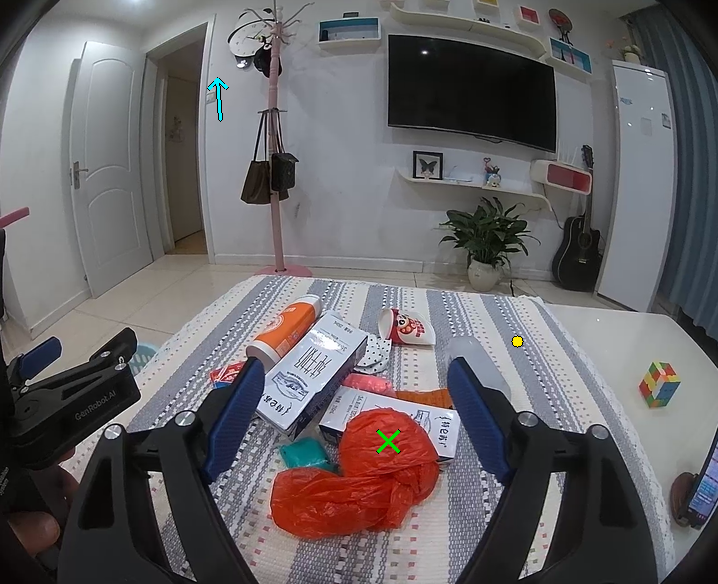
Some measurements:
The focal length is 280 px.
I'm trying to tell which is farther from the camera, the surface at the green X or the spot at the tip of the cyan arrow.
the spot at the tip of the cyan arrow

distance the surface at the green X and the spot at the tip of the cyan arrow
2.205 m

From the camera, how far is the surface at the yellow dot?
0.413 m

